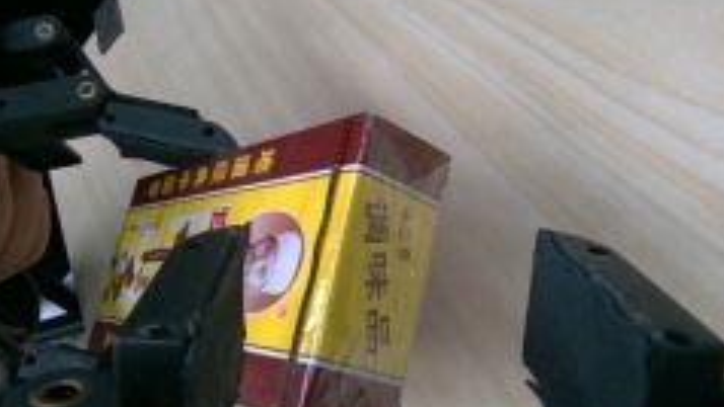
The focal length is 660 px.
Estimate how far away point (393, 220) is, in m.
0.126
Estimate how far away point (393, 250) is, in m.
0.126
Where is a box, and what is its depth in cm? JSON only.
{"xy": [333, 265], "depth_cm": 11.9}
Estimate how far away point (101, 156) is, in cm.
36.3
